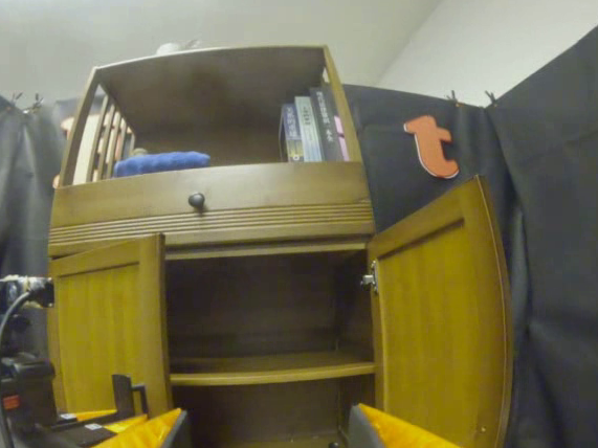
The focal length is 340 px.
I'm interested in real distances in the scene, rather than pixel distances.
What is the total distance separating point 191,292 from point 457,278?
2.203ft

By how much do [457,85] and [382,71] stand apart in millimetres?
1192

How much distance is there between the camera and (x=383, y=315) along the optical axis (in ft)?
1.52

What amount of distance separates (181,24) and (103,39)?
54.7 centimetres

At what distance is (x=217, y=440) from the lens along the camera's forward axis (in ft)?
2.23

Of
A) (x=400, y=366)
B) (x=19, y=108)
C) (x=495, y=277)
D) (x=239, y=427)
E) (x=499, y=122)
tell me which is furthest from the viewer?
(x=499, y=122)

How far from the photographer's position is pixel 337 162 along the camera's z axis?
1.913 feet

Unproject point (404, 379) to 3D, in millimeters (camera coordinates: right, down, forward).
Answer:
(145, 223, 380)

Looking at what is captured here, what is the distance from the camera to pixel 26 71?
163.1 cm

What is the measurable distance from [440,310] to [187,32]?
2485 mm

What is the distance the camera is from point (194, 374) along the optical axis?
0.46 meters

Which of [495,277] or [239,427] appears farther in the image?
[239,427]

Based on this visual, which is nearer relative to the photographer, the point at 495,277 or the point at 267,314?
the point at 495,277

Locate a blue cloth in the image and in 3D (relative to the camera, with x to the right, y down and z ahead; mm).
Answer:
(160,163), at (-246, -132, 566)

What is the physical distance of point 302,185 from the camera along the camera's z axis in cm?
55.3

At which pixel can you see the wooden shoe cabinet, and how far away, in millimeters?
(219,203), 522 millimeters

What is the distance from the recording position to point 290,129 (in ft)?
2.46

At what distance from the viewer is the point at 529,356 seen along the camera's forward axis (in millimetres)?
849

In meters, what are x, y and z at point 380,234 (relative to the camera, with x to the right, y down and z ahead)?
(0.119, 0.016, 0.477)

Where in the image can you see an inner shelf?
(272, 367)
